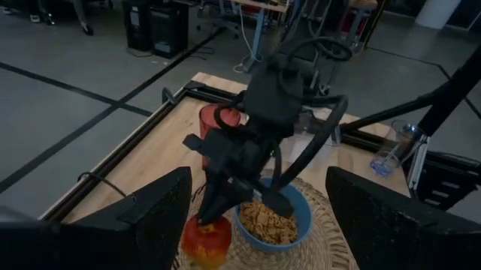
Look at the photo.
**Required end-effector translation to the small red fruit at (206,239)? (in mm)**
Left: 60 millimeters, then down: 191 millimeters, then forward: 168 millimeters

**Estimate how far from the lens the blue bowl at (303,213) is. (in mm)**
485 millimeters

**Which way and how far, horizontally and vertically, to line the fingers up with the blue bowl at (303,213)? (in mm)**
Right: 111 millimeters, then down: 254 millimeters

